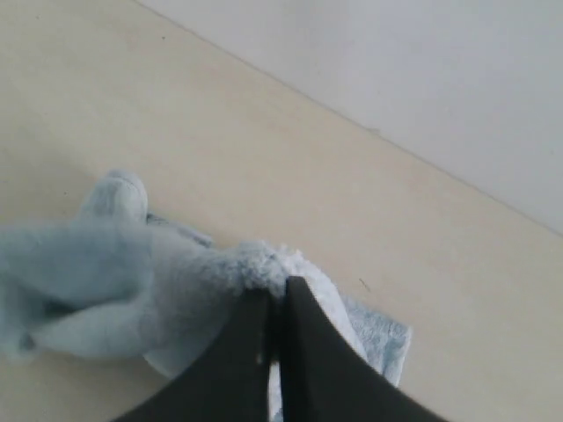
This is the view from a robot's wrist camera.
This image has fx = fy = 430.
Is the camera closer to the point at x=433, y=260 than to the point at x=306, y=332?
No.

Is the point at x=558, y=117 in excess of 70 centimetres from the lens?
No.

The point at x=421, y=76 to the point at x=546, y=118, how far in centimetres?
About 15.5 centimetres.

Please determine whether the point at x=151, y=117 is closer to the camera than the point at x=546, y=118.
No.

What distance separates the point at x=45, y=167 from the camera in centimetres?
About 55.5 centimetres.

